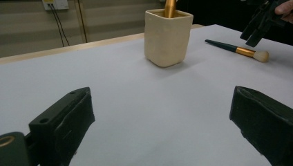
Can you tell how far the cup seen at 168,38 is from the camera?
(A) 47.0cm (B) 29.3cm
B
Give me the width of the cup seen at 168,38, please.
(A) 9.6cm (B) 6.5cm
A
